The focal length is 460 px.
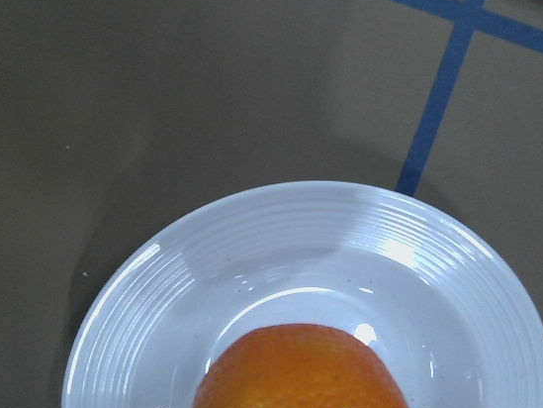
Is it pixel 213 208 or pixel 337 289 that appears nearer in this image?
pixel 213 208

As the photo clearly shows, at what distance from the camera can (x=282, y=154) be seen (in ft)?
0.72

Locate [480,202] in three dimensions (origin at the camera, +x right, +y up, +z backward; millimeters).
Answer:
(103, 1, -230)

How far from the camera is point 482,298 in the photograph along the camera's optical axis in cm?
20.2

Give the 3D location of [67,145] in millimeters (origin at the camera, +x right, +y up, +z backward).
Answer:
(-96, 28, -214)

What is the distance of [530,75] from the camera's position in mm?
220

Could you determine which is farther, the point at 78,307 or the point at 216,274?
the point at 78,307

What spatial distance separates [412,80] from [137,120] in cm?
13.0

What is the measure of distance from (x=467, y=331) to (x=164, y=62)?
183 millimetres

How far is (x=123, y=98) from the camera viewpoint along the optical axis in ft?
0.69

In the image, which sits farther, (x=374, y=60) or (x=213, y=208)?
(x=374, y=60)

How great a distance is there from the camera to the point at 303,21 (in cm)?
20.9

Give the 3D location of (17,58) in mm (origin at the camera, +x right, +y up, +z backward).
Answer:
(-116, 66, -206)

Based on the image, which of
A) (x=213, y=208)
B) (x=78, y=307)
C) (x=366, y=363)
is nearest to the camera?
(x=366, y=363)

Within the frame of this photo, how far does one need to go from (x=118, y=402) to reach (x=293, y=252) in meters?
0.10

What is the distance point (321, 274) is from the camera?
0.21 metres

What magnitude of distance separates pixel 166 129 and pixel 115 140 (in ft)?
0.08

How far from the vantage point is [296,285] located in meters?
0.21

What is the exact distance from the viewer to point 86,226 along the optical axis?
0.724 feet

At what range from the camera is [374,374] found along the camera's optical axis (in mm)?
159

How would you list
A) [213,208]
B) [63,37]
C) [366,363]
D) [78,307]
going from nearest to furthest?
[366,363] → [213,208] → [63,37] → [78,307]

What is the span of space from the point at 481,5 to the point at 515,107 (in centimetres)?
5.1

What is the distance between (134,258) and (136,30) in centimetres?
10.3
